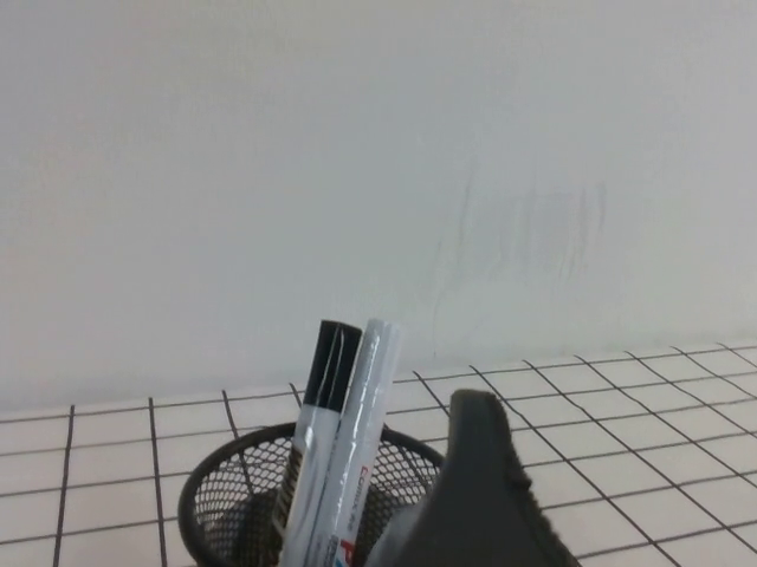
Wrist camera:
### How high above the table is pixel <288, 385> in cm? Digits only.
0.0

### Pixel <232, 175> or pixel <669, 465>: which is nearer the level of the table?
pixel <669, 465>

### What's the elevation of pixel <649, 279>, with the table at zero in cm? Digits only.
6.0

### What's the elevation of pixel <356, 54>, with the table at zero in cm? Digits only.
23.1

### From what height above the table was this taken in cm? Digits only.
24.2

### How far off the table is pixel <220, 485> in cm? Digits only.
9.7

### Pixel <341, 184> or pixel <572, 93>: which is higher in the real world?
pixel <572, 93>

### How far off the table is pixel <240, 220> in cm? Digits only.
12.3

